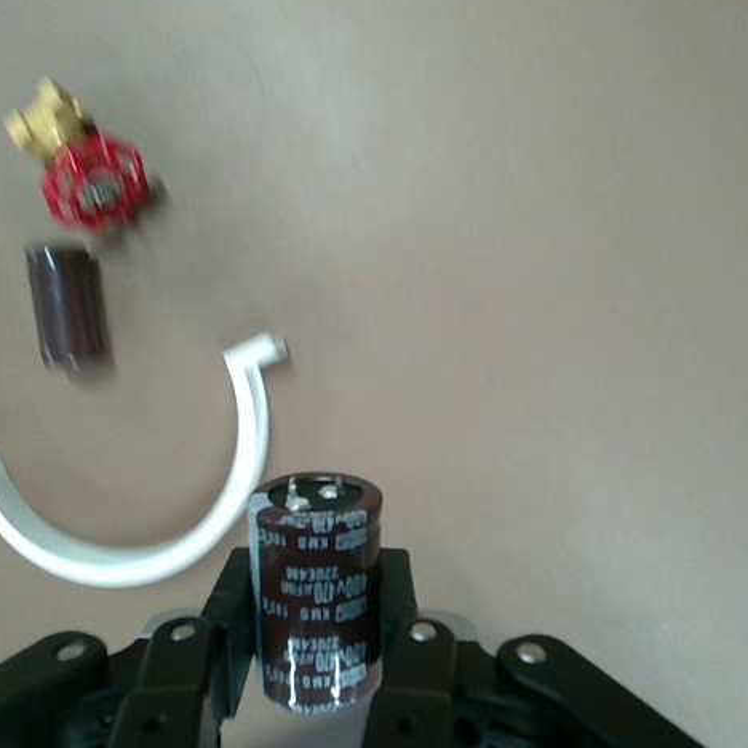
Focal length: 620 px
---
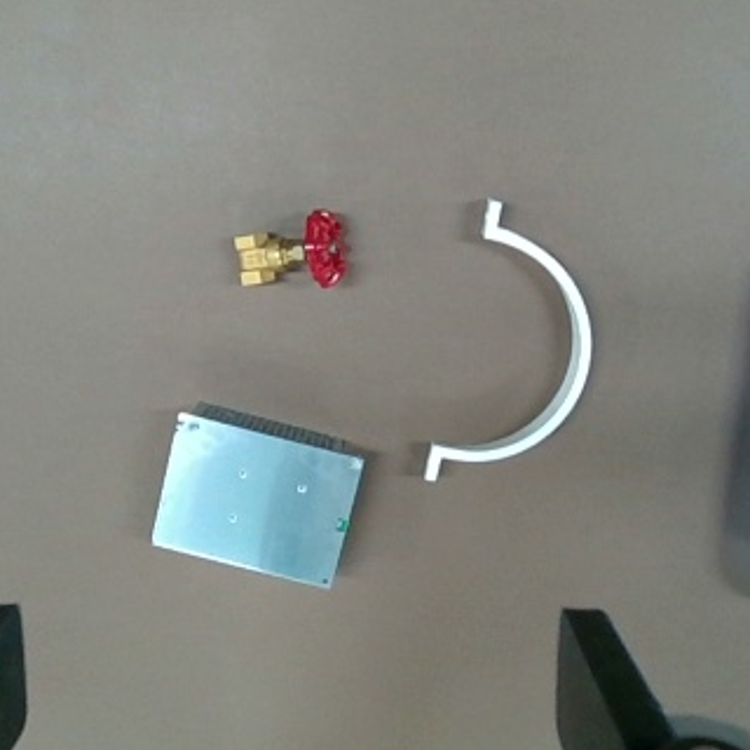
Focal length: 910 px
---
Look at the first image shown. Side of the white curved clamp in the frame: left.
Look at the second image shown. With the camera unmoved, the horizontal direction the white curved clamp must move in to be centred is left.
